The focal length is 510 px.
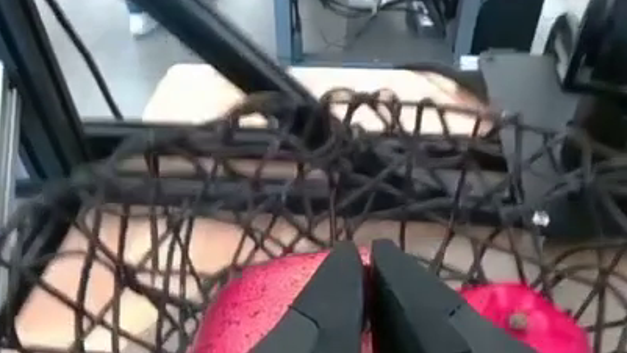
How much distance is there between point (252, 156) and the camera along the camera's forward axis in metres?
0.353

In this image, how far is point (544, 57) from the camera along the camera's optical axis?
42.6 centimetres

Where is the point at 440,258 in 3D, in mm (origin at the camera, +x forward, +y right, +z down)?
(294, 75, 48)

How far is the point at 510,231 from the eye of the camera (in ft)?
0.977

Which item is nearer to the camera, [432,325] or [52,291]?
[432,325]

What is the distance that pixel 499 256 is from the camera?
0.301 metres

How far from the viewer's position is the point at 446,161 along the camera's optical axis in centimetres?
34.4

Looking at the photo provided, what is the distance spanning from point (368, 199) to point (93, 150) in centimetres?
21.2

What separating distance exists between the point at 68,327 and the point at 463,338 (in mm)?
273

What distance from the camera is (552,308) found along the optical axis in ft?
0.649

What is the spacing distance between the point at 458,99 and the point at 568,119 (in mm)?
98

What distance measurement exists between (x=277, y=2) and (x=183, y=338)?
1459 millimetres

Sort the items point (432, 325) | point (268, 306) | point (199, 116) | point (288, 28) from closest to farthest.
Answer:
point (432, 325) → point (268, 306) → point (199, 116) → point (288, 28)

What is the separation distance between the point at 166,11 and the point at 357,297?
0.221 meters

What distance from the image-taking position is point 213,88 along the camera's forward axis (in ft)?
1.512

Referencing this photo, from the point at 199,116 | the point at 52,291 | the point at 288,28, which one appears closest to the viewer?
the point at 52,291

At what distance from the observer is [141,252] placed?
0.312 m

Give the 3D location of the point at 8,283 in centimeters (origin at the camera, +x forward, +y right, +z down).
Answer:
(27.5, -16.8, 5.9)

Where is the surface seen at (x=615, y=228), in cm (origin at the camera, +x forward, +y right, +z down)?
(29.9, 18.3, 3.2)

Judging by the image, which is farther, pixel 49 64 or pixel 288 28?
pixel 288 28

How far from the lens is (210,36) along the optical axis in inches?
10.32

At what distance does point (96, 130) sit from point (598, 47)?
34.1 centimetres
